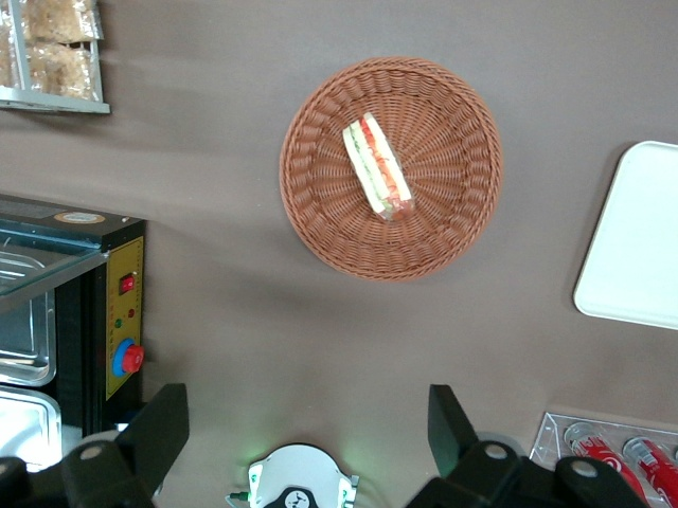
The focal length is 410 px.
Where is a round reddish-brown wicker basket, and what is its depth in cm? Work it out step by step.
Position in the image: (439, 127)
Endpoints: (390, 57), (390, 279)
Size in the image = 279 - 57 = 222 px
Physical size ≈ 29.1 cm
Depth = focal length * physical size / size in the image = 410 * 29.1 / 222 = 53.7 cm
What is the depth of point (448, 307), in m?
0.654
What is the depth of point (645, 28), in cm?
53.5
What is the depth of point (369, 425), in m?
0.721
